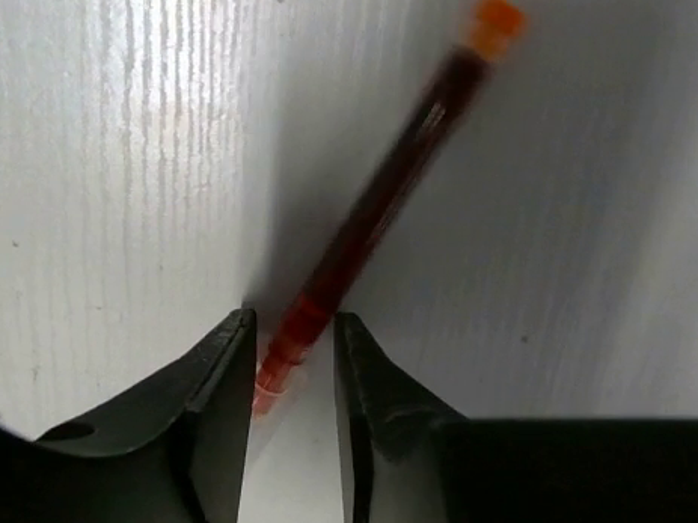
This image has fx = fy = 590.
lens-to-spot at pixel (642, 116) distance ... 13 cm.
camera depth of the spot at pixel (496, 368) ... 16 cm.
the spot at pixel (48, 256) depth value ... 14 cm.
